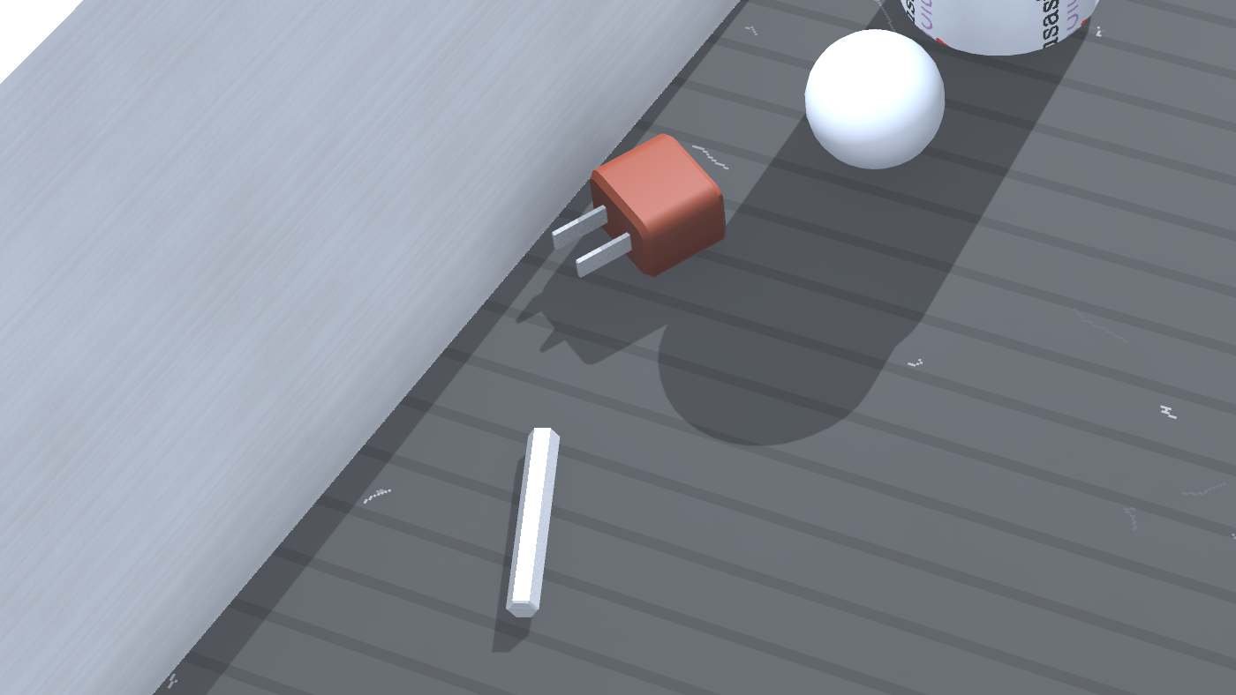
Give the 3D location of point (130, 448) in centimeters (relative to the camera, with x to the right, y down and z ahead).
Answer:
(-11.9, 2.5, 85.4)

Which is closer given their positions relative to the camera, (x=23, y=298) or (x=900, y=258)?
(x=23, y=298)

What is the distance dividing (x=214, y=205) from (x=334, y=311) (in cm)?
7.9

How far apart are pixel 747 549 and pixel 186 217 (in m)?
0.185

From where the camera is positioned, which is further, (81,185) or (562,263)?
(562,263)

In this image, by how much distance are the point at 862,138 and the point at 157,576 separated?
0.778ft

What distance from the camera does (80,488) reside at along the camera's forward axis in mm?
842

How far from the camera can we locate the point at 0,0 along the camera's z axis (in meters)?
1.075

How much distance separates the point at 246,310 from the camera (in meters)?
0.875

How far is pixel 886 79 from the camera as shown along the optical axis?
0.975 metres

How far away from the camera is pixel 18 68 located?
2.469ft

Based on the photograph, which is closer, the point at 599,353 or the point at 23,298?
the point at 23,298

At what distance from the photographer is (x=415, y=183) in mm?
924

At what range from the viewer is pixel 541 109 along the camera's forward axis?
969 mm

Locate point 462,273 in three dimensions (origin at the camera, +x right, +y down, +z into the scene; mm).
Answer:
(-43, -20, 967)

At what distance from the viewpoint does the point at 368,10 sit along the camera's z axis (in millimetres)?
868

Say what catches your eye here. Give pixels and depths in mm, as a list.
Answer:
- ball (875, 99): 974 mm

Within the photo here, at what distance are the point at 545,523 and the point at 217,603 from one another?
0.089 metres
